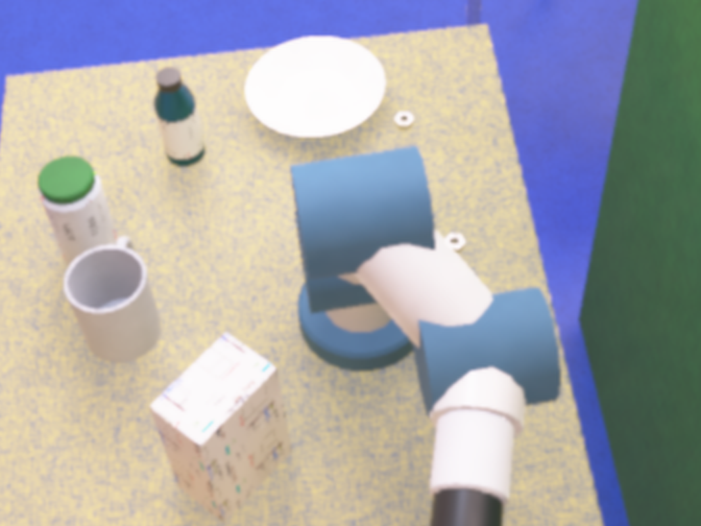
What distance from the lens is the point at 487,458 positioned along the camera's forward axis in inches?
40.50

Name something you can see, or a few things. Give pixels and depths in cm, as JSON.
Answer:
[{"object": "bottle", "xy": [178, 120], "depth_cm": 140.8}, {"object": "jar", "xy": [76, 207], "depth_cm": 128.7}]

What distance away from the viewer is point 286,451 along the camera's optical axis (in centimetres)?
121.7

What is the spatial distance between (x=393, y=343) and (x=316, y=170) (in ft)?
0.863

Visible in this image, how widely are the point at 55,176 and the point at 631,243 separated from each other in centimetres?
86.1

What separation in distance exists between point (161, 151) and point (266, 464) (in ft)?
1.561

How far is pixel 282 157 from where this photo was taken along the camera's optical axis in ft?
4.833

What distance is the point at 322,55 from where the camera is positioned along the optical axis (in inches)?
61.42

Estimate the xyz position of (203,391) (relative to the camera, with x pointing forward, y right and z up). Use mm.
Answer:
(1088, -134, -117)

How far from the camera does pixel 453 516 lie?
100.7cm

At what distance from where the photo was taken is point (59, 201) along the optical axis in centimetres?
127.7

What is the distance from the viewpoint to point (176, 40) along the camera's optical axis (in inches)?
105.92

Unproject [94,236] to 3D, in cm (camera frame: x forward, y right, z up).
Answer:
(133.2, -28.5, 2.9)

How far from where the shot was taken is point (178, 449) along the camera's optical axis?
1.113 m
